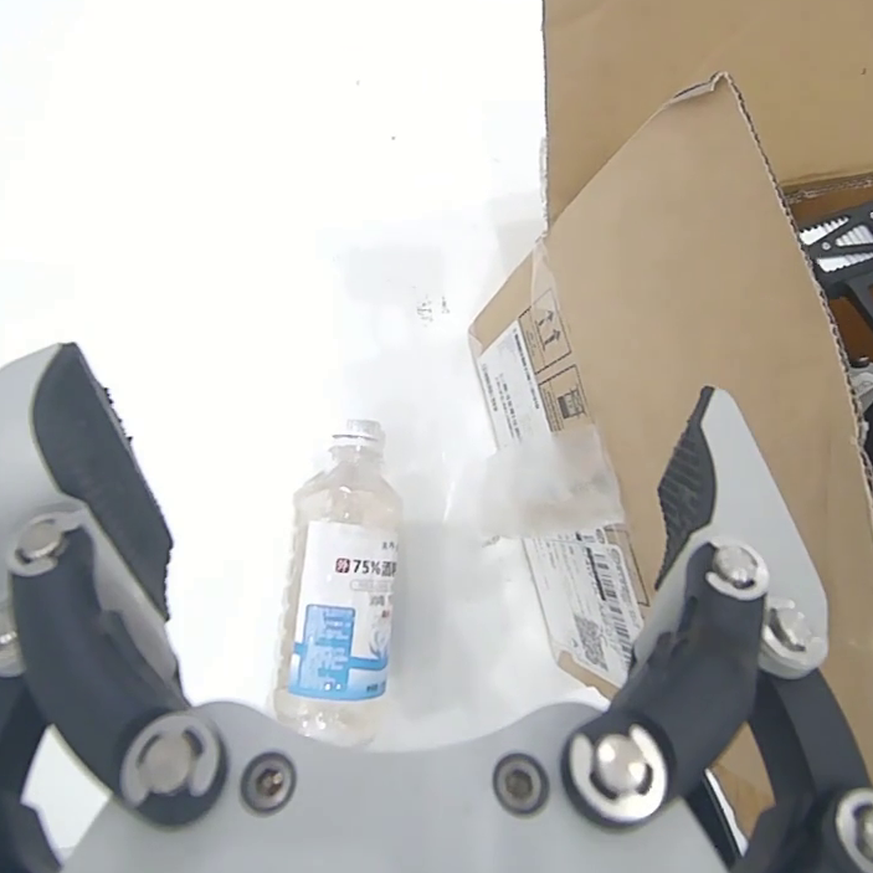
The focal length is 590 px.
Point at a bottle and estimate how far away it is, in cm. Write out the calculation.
Pixel: (348, 511)
Edge pixels: (288, 575), (392, 586)
Apparent size = √((392 − 288)² + (586 − 575)²) = 105 px
Physical size ≈ 6.4 cm
Depth = focal length × physical size ÷ apparent size = 590 × 6.4 ÷ 105 = 36.0 cm
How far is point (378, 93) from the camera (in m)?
0.477
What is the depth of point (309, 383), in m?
0.434
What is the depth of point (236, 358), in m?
0.429
